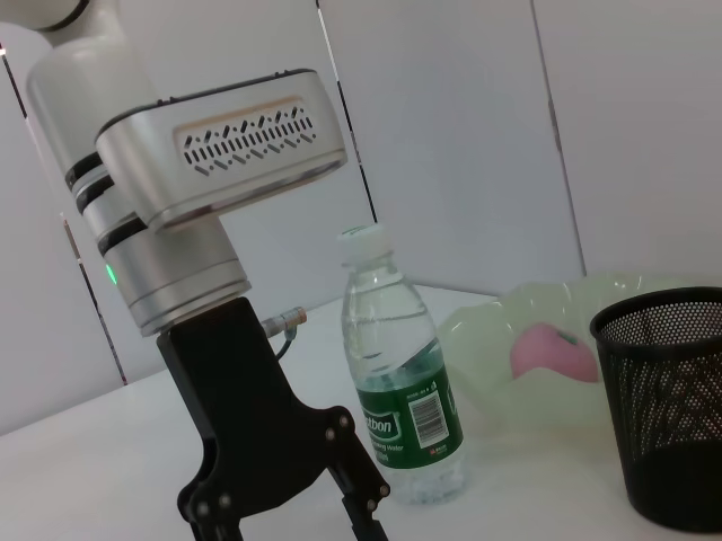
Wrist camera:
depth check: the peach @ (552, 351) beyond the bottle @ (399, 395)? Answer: yes
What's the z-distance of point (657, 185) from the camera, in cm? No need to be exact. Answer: 58 cm
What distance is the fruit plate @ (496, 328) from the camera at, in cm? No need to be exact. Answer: 61 cm
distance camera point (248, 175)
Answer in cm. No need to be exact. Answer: 27 cm
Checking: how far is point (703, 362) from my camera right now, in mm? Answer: 321 mm
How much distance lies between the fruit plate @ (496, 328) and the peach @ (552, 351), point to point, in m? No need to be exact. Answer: 0.10 m
